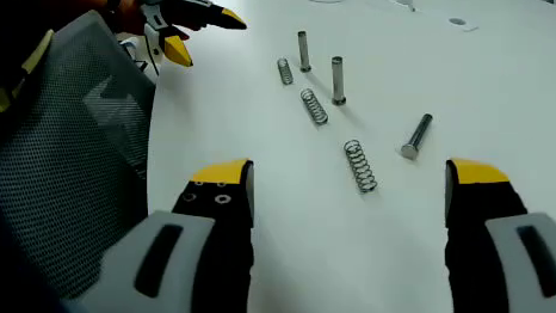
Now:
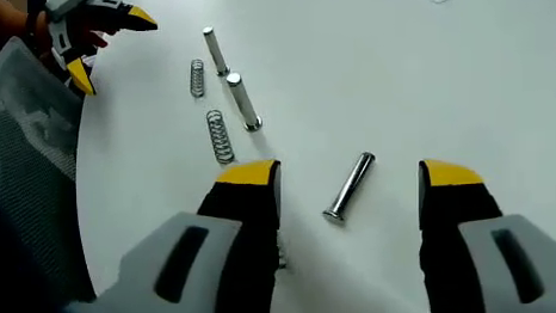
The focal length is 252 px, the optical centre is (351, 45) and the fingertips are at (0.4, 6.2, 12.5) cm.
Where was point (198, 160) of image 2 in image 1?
[294, 123]
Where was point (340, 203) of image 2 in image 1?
[414, 140]
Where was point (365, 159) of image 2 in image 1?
[428, 116]
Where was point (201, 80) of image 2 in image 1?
[289, 72]
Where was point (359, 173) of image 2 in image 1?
[425, 123]
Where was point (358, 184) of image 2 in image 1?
[425, 130]
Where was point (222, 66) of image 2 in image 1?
[306, 64]
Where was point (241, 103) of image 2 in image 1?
[339, 79]
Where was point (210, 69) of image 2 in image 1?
[293, 67]
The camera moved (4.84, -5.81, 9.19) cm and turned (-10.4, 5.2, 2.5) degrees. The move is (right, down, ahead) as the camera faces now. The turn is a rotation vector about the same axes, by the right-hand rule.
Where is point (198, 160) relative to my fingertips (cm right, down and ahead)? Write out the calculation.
Same point in image 1: (294, 123)
Lens distortion: too large to triangulate
Depth by eye ~ 17.0 cm
Right of the camera ~ -13.0 cm
Down from the camera ~ 9.8 cm
Offset = (right, down, depth) - fingertips = (-13.0, 9.8, 17.0) - (0.4, 6.2, 12.5) = (-13.4, 3.6, 4.5) cm
Is that point where the fingertips would close? no
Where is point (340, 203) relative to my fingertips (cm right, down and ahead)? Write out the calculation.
Same point in image 1: (414, 140)
Lens distortion: too large to triangulate
Depth by eye ~ 14.2 cm
Right of the camera ~ -0.7 cm
Down from the camera ~ 10.3 cm
Offset = (right, down, depth) - fingertips = (-0.7, 10.3, 14.2) - (0.4, 6.2, 12.5) = (-1.1, 4.1, 1.7) cm
Is that point where the fingertips would close? no
